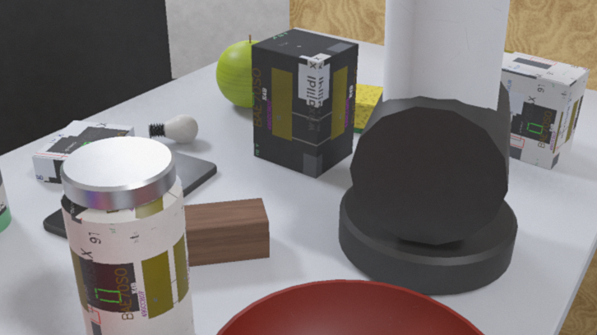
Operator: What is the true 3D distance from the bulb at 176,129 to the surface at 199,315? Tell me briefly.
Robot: Around 26.8 cm, point to point.
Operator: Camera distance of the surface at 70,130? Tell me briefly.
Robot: 66.9 cm from the camera.
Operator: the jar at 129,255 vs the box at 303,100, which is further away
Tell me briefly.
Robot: It would be the box.
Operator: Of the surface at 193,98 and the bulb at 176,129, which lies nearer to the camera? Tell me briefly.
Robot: The bulb at 176,129 is closer.
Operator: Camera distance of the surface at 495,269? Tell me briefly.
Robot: Estimated at 49.5 cm.
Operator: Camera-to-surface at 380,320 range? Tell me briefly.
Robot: 43.2 cm from the camera.
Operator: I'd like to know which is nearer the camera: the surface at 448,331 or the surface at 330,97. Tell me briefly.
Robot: The surface at 448,331, I think.
